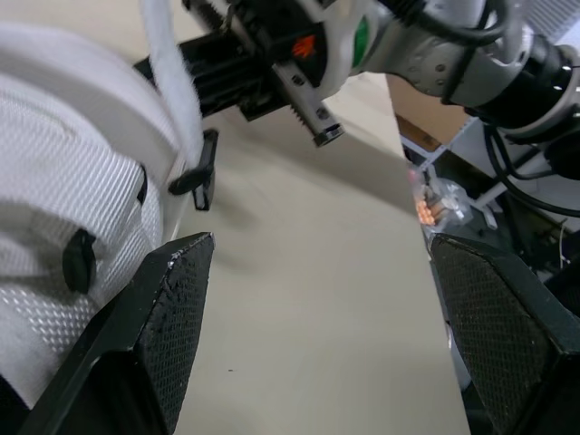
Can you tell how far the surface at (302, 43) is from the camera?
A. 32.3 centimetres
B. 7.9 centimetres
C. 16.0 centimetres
C
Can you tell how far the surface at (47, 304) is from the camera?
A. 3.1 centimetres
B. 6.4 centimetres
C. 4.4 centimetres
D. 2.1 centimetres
B
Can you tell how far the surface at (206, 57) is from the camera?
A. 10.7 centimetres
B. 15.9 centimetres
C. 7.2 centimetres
B
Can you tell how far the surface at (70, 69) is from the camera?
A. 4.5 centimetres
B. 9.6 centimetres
B
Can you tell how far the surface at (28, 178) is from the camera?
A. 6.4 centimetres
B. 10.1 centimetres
A
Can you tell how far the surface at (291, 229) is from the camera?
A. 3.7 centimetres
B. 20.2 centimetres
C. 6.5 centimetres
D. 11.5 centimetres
B
